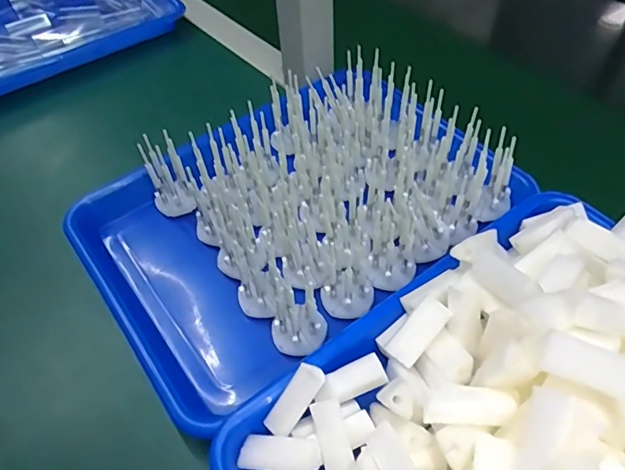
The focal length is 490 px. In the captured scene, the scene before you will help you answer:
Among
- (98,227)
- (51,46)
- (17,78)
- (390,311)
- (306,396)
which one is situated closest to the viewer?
(306,396)

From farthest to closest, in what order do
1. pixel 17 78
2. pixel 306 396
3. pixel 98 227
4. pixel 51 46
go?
pixel 51 46 > pixel 17 78 > pixel 98 227 > pixel 306 396

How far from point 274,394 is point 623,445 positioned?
185mm

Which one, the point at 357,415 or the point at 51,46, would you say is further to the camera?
the point at 51,46

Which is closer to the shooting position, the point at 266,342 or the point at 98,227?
the point at 266,342

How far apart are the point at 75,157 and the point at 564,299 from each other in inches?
20.21

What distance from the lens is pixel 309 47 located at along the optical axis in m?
0.499

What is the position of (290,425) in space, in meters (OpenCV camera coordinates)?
(-0.013, 0.114, 0.285)

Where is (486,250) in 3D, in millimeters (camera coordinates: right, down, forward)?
(111, 11, 313)

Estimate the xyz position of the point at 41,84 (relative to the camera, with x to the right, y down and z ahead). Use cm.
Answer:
(-32.8, -18.0, 59.3)

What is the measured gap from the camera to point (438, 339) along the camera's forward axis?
12.24 inches

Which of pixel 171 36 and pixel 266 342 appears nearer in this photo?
pixel 266 342

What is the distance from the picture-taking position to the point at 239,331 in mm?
354

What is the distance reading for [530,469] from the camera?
0.228 meters

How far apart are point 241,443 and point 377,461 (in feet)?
0.280

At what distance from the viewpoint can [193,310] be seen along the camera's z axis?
0.368 metres

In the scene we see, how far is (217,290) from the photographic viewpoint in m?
0.373

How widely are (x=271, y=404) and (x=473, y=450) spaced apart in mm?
119

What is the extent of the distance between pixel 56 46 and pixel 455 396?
63.3 centimetres

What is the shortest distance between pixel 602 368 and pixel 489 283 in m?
0.086

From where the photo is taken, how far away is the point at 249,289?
0.354 m

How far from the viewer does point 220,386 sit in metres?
0.332

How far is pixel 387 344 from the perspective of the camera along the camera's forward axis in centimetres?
31.3
